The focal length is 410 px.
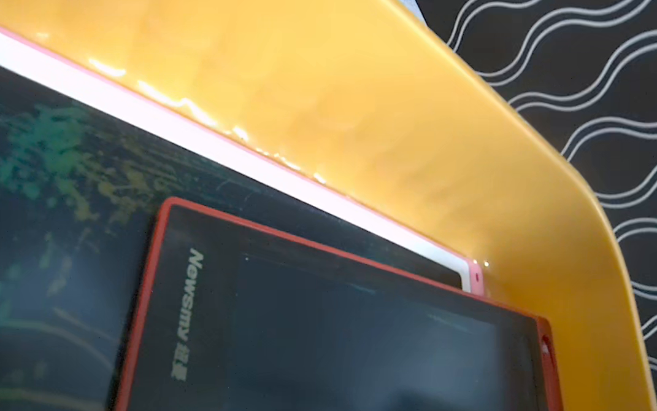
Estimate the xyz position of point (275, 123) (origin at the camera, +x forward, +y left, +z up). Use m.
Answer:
(0.152, 0.020, 0.027)

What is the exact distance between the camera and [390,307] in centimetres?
16.2

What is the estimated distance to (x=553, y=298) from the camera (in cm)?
23.1

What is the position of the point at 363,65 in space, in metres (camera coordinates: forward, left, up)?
(0.145, -0.011, 0.043)

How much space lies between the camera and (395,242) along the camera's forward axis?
18.6cm

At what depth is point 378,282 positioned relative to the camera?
0.162 metres

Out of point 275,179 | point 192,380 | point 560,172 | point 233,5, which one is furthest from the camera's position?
point 560,172

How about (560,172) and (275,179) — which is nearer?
(275,179)

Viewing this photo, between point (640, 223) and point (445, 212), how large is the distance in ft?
0.651

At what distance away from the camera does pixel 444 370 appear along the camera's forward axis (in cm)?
16.7

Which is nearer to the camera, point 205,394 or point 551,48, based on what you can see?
point 205,394

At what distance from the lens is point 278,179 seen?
152 mm

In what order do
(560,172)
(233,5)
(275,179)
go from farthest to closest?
(560,172) > (275,179) > (233,5)

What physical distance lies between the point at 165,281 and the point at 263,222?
0.041 meters

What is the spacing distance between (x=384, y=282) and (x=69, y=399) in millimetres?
114

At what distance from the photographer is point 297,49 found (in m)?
0.137

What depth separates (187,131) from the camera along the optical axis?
136 mm

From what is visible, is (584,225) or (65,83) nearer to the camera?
(65,83)

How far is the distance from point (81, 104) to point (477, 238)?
0.186 metres

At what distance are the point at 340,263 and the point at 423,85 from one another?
0.217 feet

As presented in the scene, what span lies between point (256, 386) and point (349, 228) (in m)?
0.074

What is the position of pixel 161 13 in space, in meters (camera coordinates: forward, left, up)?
(0.121, 0.049, 0.051)

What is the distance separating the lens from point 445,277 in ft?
0.734
